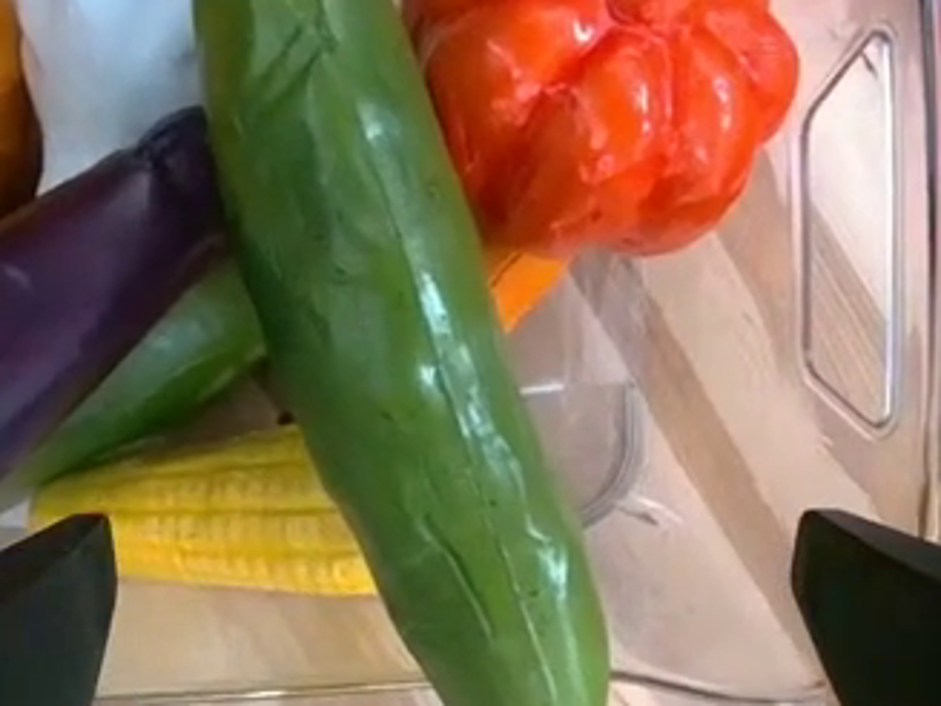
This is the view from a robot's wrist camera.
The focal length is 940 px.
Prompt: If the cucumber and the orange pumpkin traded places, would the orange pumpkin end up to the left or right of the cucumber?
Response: left

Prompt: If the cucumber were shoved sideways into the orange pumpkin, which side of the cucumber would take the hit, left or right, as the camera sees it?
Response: right

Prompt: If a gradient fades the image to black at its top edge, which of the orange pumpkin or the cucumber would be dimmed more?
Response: the orange pumpkin

